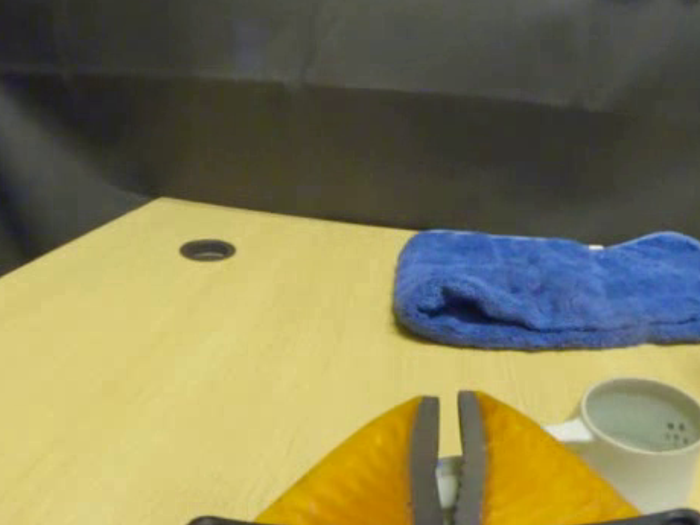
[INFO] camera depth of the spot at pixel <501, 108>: 52.1 cm
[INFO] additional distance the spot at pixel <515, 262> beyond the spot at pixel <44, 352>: 14.7 cm
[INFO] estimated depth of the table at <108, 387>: 27.7 cm
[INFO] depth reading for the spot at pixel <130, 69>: 53.3 cm
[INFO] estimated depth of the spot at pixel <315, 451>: 25.0 cm
